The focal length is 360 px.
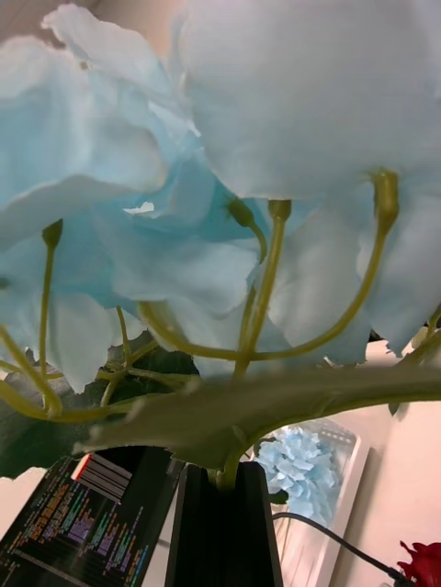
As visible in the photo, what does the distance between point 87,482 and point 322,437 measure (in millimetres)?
1460

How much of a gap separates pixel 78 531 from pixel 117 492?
0.226m

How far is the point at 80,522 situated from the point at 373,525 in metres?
1.576

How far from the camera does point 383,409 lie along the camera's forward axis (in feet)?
2.059

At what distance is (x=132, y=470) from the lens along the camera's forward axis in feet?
6.170

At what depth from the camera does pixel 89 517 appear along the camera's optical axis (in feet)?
5.484

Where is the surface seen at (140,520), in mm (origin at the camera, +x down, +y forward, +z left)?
(1112, 1758, 372)

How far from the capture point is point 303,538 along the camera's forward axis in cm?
66.0

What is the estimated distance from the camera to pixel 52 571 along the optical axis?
4.959ft

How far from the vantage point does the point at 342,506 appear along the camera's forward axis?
55.6 centimetres

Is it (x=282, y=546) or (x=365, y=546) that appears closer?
(x=365, y=546)

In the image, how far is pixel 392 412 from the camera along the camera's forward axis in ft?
1.929

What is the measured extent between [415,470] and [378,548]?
12.1 cm

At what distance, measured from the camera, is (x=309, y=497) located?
561 millimetres

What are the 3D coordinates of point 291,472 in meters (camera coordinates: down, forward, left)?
(0.294, 0.591, -0.125)

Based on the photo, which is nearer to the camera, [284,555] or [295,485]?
[295,485]

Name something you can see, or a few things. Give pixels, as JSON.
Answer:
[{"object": "blue flower", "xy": [276, 138]}]
